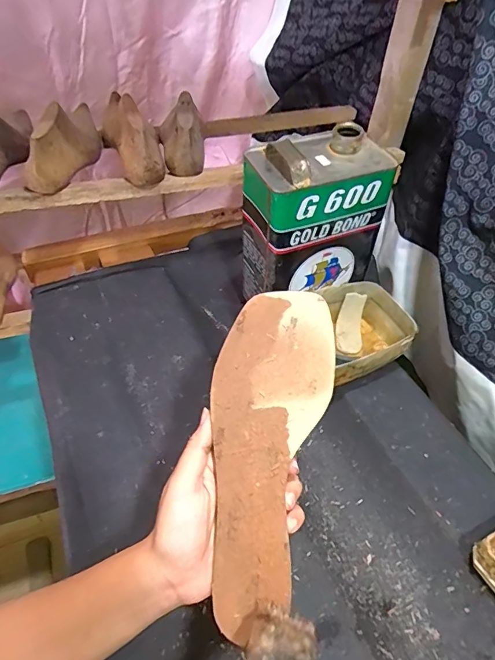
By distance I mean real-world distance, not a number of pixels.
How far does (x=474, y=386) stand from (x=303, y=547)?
403 mm

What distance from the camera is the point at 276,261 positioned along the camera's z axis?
53.9 centimetres

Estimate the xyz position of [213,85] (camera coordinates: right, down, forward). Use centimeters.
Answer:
(-7.9, -55.8, 98.1)

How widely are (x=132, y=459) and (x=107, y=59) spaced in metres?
0.779

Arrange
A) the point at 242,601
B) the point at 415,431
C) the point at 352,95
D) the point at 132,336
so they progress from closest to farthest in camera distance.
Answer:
the point at 242,601 → the point at 415,431 → the point at 132,336 → the point at 352,95

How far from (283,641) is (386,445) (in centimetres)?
30.9

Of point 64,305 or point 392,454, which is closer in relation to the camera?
point 392,454

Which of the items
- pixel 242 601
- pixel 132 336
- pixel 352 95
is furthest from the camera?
pixel 352 95

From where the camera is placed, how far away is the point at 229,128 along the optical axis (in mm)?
751

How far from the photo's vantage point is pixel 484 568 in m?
0.410

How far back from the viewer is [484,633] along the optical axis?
16.07 inches

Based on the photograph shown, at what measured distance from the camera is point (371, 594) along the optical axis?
433mm

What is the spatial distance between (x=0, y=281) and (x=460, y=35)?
763mm

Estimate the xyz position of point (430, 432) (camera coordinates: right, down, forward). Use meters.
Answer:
(0.226, 0.126, 0.530)

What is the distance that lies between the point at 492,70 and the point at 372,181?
9.08 inches

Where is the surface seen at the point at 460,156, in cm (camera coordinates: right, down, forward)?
(29.8, -24.2, 60.0)

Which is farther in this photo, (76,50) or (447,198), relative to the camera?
(76,50)

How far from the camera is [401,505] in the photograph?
0.485 meters

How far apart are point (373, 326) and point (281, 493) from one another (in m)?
0.392

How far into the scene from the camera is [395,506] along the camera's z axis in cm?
48.7

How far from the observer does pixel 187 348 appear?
23.82 inches

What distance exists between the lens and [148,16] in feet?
2.796

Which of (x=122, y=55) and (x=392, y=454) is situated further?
(x=122, y=55)
